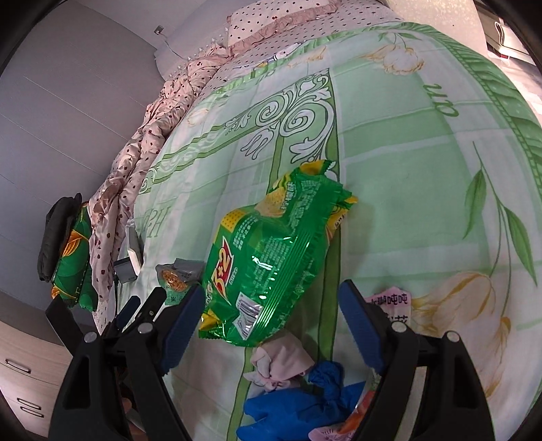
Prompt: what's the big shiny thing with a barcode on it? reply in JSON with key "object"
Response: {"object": "snack packet"}

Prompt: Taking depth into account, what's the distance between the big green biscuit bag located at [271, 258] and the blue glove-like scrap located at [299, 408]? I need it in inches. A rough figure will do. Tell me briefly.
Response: Around 5 in.

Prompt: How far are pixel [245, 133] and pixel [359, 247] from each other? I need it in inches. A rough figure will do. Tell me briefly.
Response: Best guess: 12 in.

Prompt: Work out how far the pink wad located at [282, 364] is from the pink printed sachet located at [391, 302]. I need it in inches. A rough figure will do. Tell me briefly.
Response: Close to 4 in.

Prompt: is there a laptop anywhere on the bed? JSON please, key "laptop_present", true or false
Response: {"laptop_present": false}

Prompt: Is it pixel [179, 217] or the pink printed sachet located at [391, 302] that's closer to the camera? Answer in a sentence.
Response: The pink printed sachet located at [391, 302] is closer to the camera.

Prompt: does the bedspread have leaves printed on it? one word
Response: Yes

